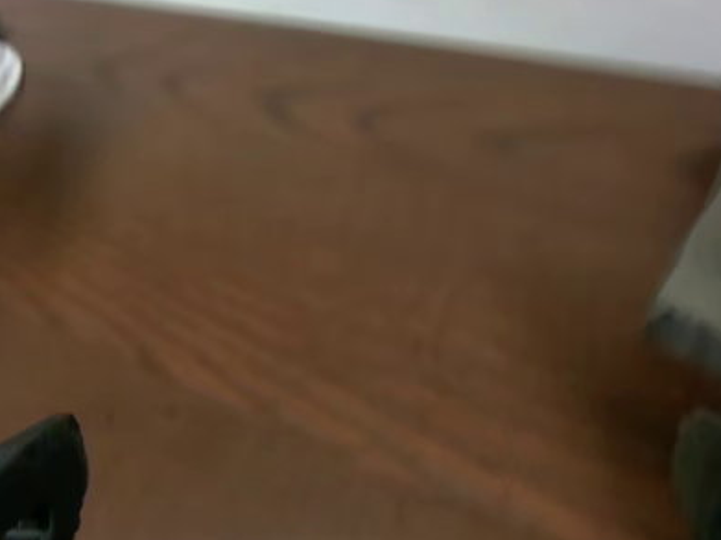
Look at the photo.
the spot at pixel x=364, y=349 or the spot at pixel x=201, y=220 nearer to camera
The spot at pixel x=364, y=349
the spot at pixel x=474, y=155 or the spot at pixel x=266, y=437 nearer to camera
The spot at pixel x=266, y=437
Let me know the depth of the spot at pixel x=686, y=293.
Approx. 28.6 cm
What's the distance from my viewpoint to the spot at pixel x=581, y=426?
Approx. 31.5 cm
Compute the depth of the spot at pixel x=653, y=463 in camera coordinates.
Approx. 29.8 cm
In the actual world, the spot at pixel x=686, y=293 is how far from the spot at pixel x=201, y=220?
Approx. 32.4 cm
